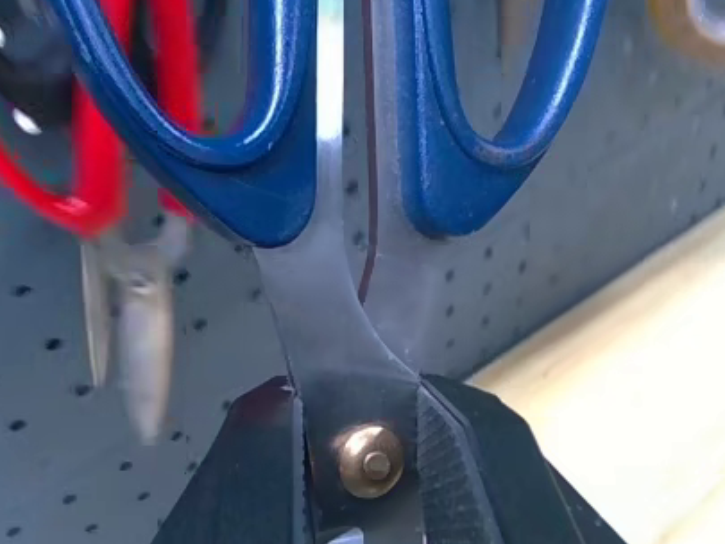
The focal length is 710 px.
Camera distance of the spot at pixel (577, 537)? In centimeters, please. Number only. 6.6
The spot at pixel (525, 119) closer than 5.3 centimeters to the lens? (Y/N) N
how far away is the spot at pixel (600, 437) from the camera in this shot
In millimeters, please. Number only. 361
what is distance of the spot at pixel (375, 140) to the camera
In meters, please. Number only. 0.094
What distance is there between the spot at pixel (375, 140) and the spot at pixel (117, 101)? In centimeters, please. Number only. 3.5
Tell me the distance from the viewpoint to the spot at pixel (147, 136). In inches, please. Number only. 2.9
